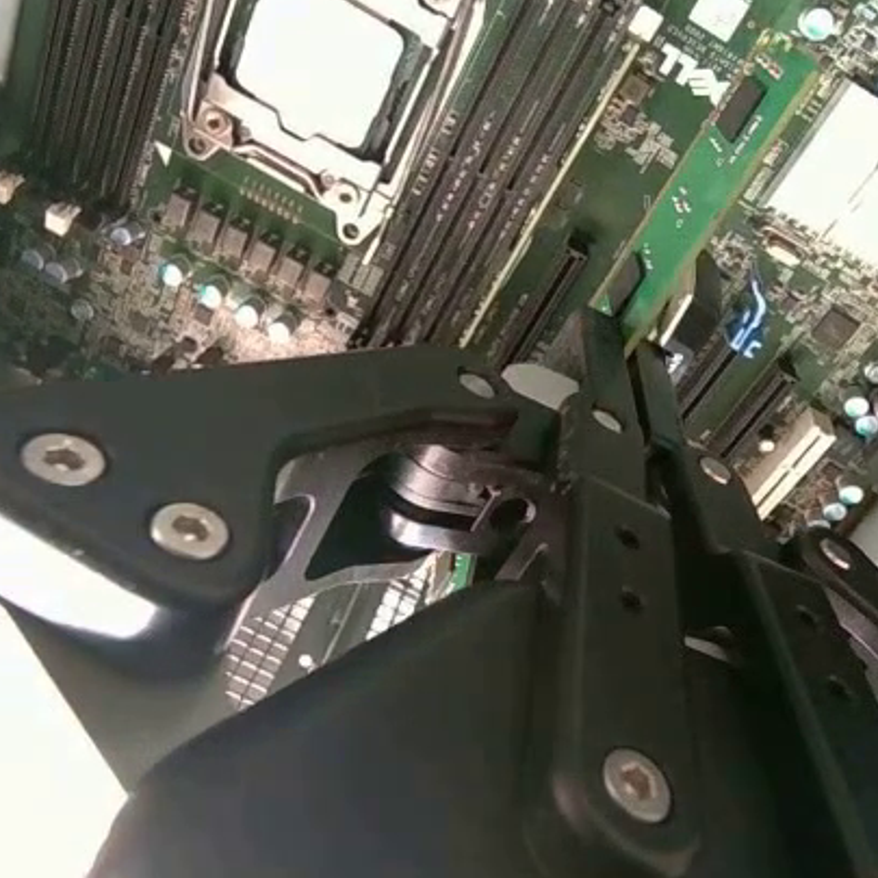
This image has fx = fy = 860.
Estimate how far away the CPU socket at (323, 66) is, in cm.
25.8
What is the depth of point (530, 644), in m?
0.084
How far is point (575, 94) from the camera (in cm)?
25.5
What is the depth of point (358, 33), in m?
0.249
